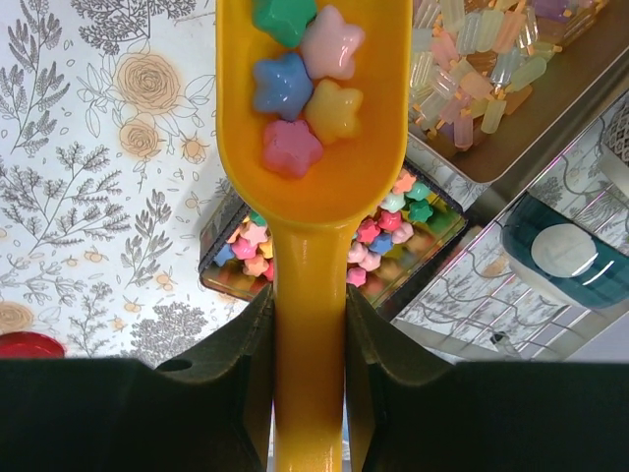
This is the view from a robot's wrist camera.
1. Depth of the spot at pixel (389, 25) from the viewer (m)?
0.119 m
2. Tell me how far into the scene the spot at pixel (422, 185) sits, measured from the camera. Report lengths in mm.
345 mm
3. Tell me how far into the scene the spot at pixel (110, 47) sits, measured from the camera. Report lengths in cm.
24.2 cm
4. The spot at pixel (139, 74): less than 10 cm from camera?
no
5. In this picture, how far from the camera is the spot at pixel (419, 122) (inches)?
12.3 in
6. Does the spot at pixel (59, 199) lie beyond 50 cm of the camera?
no
